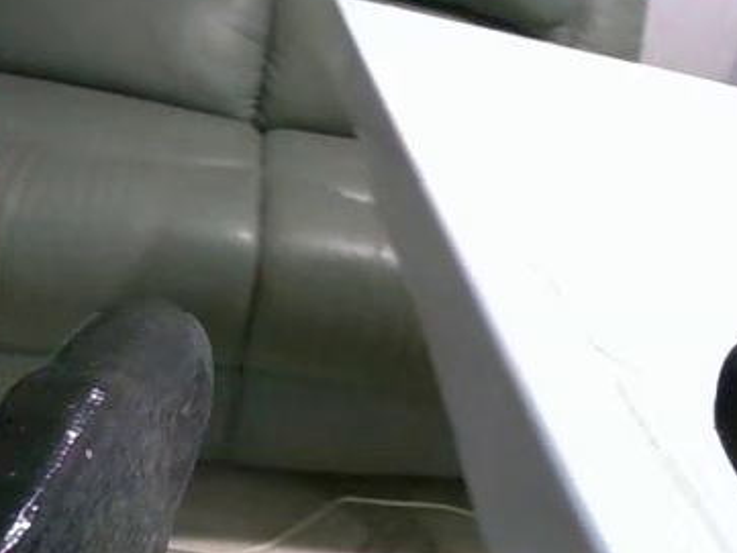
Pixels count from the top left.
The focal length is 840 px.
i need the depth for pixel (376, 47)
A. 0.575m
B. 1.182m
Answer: A
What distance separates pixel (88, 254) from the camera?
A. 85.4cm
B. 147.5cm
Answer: A
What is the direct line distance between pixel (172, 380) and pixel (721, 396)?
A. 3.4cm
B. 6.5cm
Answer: B
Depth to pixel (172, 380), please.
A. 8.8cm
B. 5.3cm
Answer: A
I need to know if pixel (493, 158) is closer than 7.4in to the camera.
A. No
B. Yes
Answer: A
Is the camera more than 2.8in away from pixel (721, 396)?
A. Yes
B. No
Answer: A
